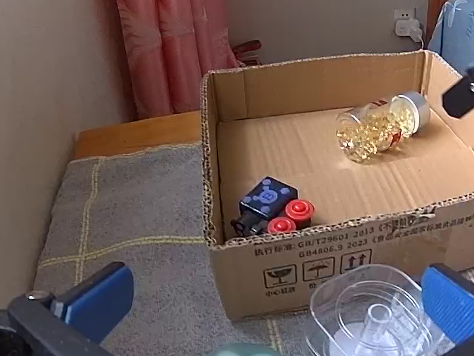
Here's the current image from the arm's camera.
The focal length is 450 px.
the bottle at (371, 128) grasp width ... 46 mm.
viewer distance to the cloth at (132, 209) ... 387 mm.
